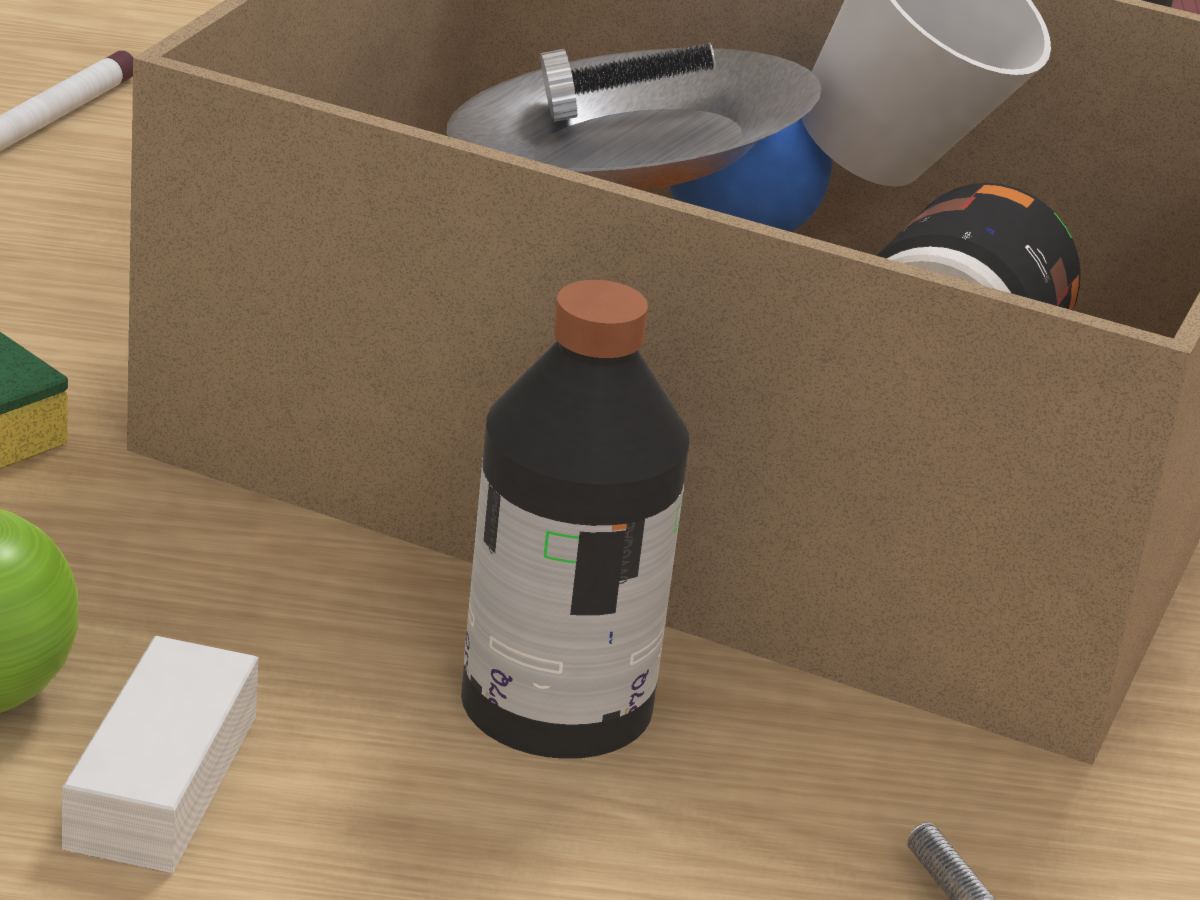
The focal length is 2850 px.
> The bolt at [945, 864] is how far from the bottle at [575, 537]?
[a] 6.4 inches [b] 3.0 inches
a
> Could you check which is nearer to the camera, the bottle at [575, 537] or the surface at [806, 231]?
[a] the bottle at [575, 537] [b] the surface at [806, 231]
a
> Tell me how far into the scene the block at [160, 754] sits, measured from the camera.
[a] 11.0 inches [b] 36.6 inches [c] 20.1 inches
b
> What depth would a depth sensor at the camera report for the bolt at [945, 864]?
[a] 64.7 inches [b] 37.1 inches
b
